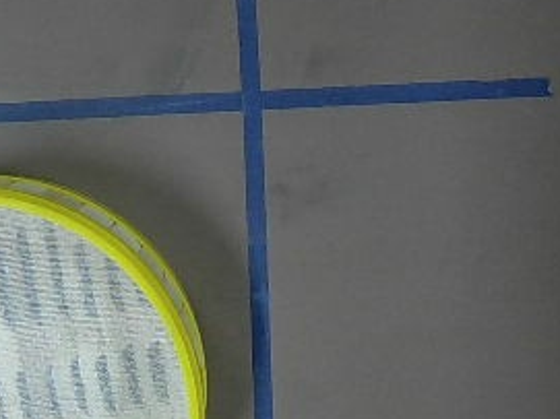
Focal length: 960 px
camera depth of pixel column 325, row 104 (mm) ... 494
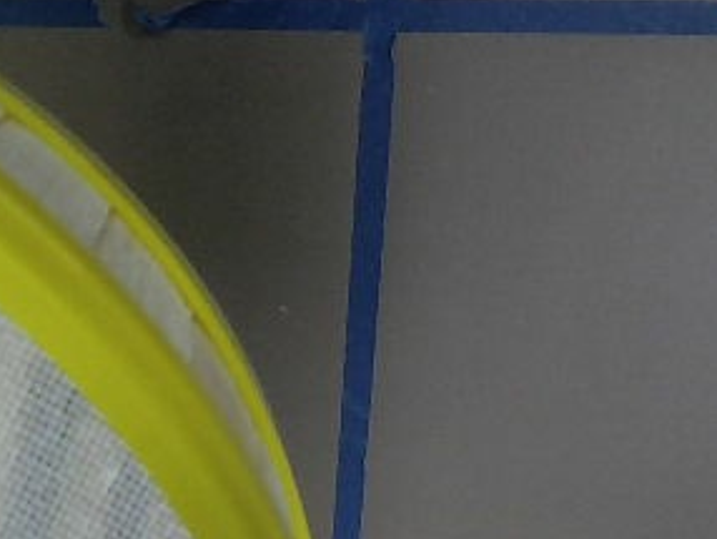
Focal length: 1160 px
camera depth of pixel column 439, row 352 (mm) ... 395
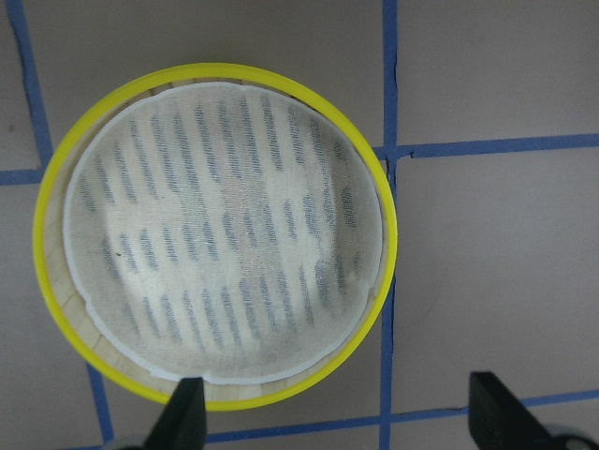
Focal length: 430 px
camera depth of pixel column 255, row 216 (mm) ... 320
